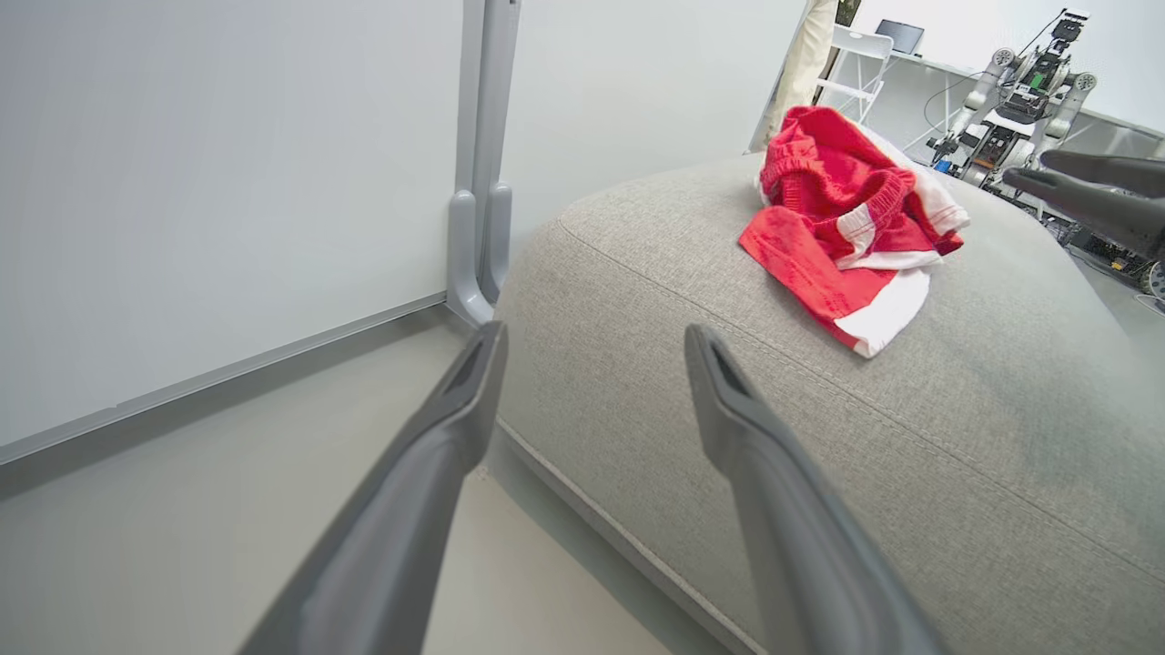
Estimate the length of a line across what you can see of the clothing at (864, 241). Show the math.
True size ≈ 15.4 cm
Endpoints: (761, 170), (928, 286)
Size in pixels = √((928 - 761)² + (286 - 170)²) = 203 px
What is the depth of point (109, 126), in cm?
30.8
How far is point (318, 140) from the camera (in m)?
0.430
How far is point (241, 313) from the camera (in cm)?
45.5
